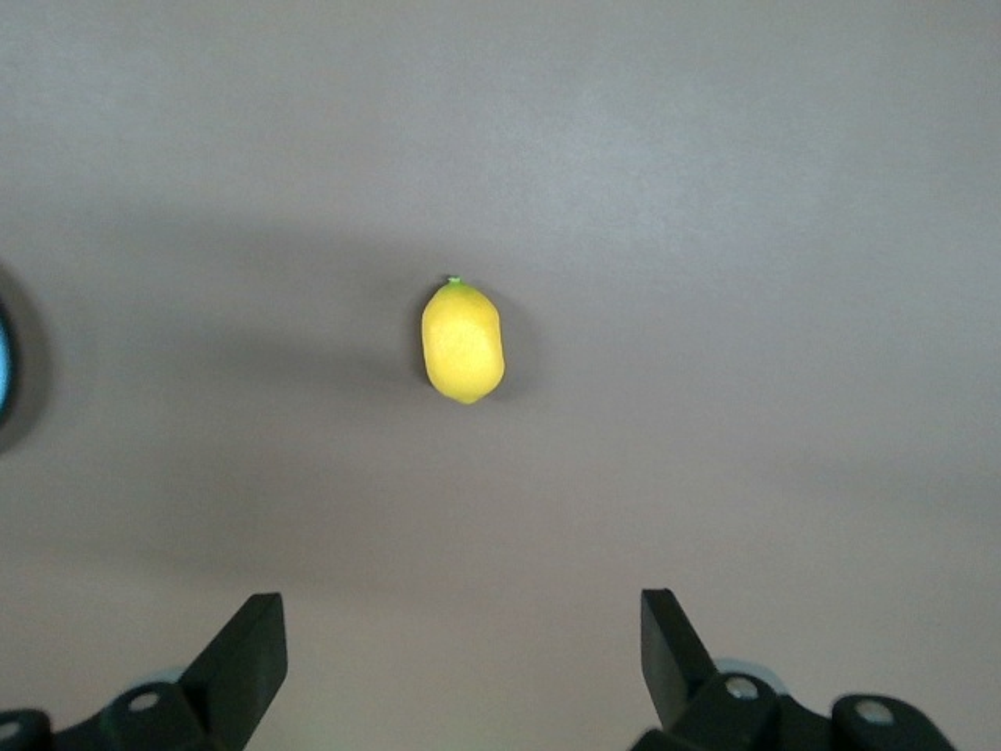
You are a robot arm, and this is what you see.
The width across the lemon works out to 5.5 centimetres.
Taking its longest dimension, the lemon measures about 9.2 centimetres.
